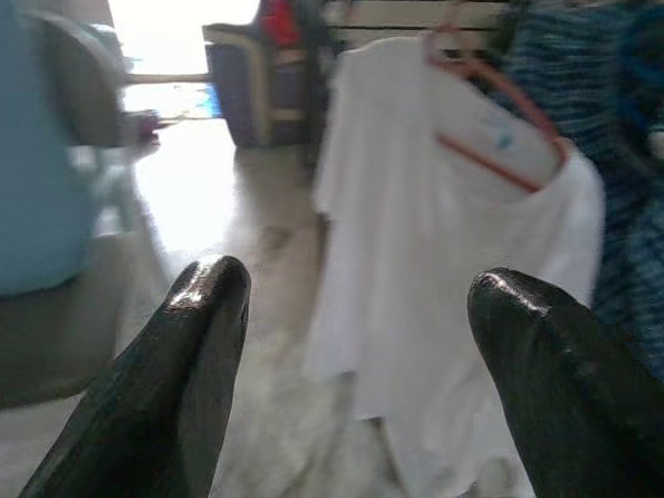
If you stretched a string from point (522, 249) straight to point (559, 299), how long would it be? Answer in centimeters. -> 34.3 cm.
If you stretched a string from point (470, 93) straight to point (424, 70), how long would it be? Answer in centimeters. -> 7.7 cm.
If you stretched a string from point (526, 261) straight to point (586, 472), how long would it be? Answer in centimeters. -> 36.2 cm.
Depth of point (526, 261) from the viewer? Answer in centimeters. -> 39.8 cm.
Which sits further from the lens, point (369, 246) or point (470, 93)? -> Point (369, 246).
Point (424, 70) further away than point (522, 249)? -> Yes.
